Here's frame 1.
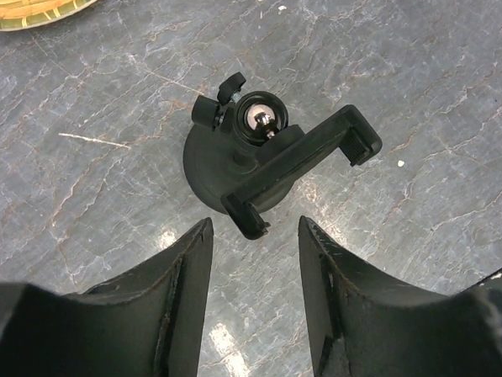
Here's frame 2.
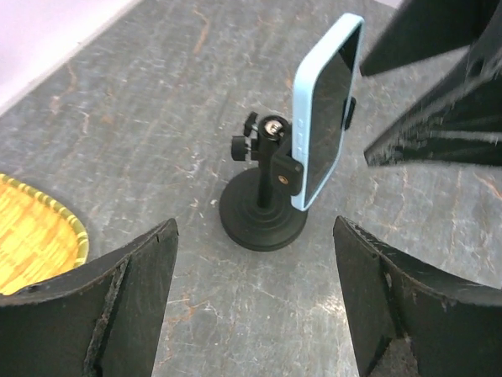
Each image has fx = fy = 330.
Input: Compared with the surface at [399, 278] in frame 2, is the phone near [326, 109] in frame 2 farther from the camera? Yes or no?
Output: Yes.
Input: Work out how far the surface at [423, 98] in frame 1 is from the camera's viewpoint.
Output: 343 millimeters.
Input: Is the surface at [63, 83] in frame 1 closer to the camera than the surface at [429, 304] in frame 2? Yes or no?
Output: No.
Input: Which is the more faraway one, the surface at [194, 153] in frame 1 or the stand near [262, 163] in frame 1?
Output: The surface at [194, 153] in frame 1.
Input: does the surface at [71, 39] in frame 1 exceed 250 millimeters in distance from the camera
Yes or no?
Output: Yes.
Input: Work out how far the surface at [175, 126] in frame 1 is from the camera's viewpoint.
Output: 327 millimeters.
